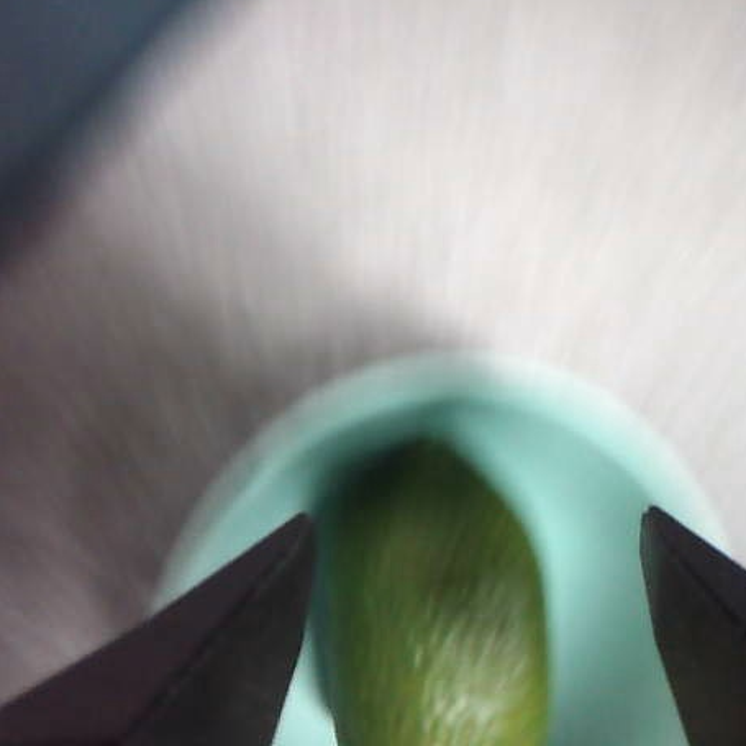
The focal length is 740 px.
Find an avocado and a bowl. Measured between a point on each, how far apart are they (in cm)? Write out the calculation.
Avocado: at (433, 635), depth ~ 15.1 cm
Bowl: at (576, 466), depth ~ 19.3 cm
Difference across the image ~ 4.4 cm
Depth difference = 19.3 - 15.1 = 4.2 cm
Distance = sqrt(difference across the image**2 + depth difference**2) = sqrt(4.4**2 + 4.2**2) = 6.1 cm
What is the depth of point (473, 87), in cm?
23.2
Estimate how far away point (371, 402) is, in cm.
17.6
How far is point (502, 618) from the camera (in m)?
0.156
